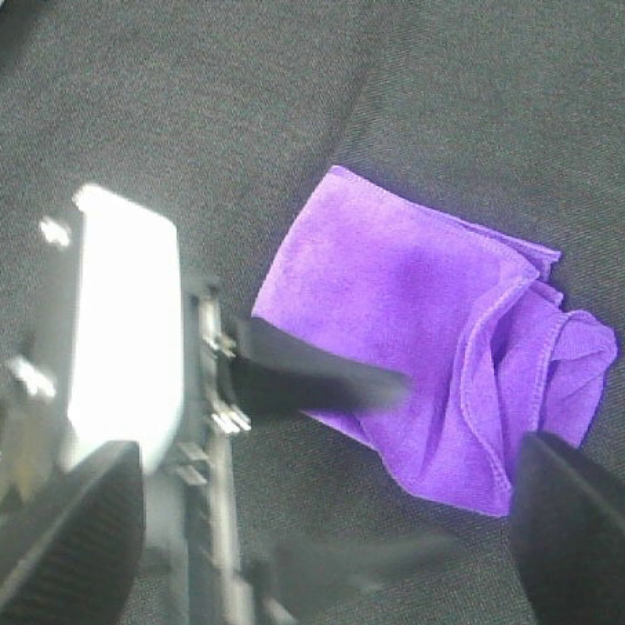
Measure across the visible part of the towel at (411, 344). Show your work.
True size ≈ 18.8 cm
Edges: (262, 285), (592, 415)
Apparent size = sqrt((592 - 262)^2 + (415 - 285)^2) = 355 px
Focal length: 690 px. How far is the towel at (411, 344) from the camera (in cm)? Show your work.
Distance from the camera = focal length * true size / apparent size = 690 * 18.8 / 355 = 36.5 cm
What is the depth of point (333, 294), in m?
0.384
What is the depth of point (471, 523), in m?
0.358
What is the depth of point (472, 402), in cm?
35.1
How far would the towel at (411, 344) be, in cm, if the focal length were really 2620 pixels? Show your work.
Distance from the camera = focal length * true size / apparent size = 2620 * 18.8 / 355 = 138.7 cm
